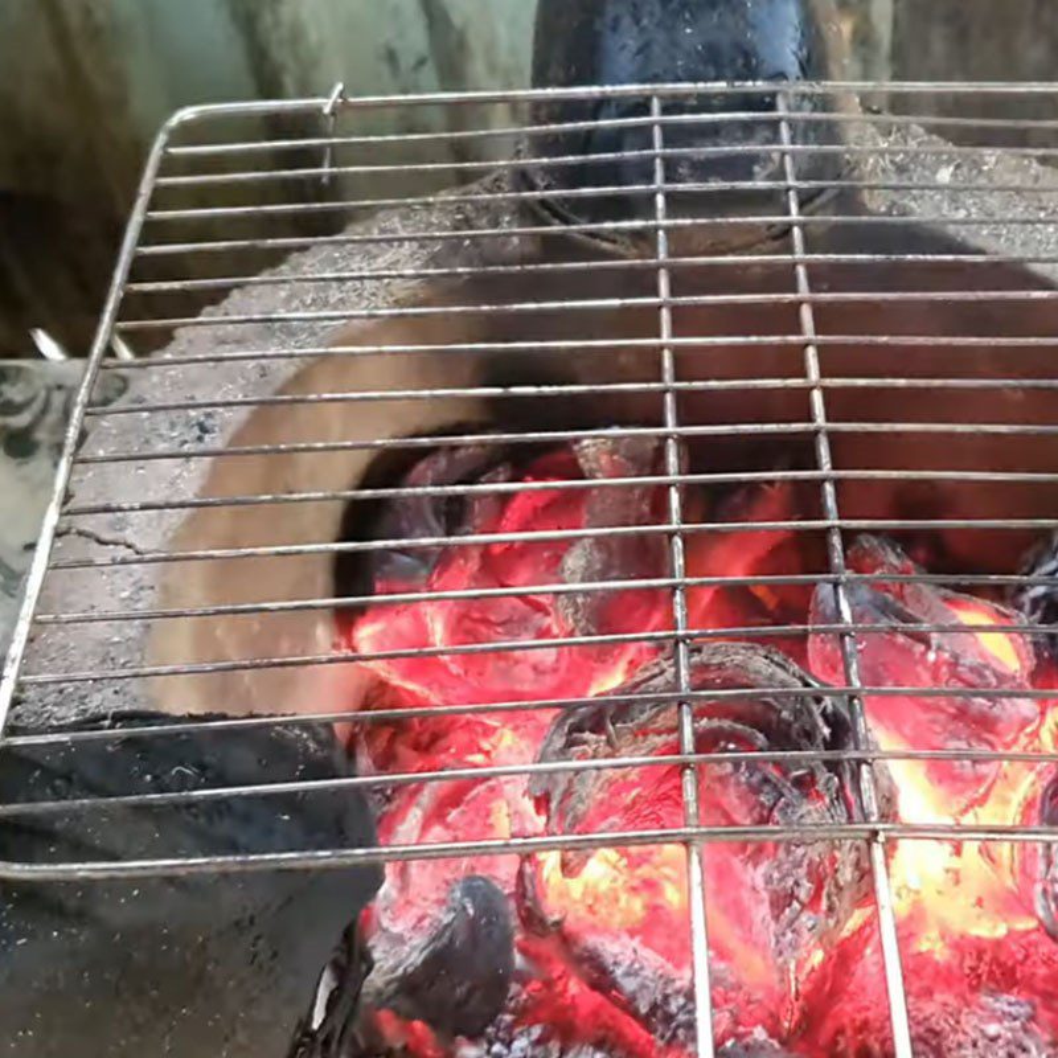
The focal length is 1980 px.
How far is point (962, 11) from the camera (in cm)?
55.3
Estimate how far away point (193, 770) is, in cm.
35.1
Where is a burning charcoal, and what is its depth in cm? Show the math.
Pixel: (742, 878)
Edge pixels: (655, 1037), (754, 648)
Span in pixels = sqrt((754 - 655)**2 + (1037 - 648)**2) = 401 px
True span ~ 8.0 cm
Depth = focal length * true span / span in pixels = 1980 * 8.0 / 401 = 39.5 cm
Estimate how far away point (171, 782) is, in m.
0.349
